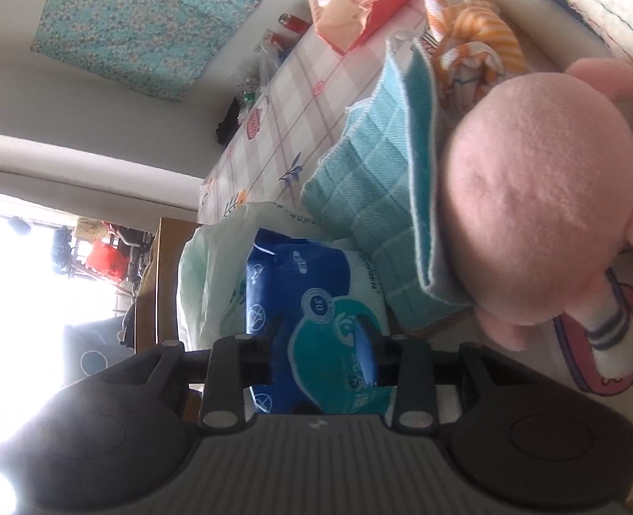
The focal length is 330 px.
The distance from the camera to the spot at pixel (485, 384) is 2.6 in.
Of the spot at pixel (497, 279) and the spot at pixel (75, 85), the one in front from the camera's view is the spot at pixel (497, 279).
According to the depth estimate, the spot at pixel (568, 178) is 2.9 in from the camera.
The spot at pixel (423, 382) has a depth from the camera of 2.8 in.
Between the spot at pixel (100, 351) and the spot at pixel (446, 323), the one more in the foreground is the spot at pixel (446, 323).
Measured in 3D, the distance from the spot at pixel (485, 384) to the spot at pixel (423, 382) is 0.6 in.
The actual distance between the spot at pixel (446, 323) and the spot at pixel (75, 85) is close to 83.1 in.
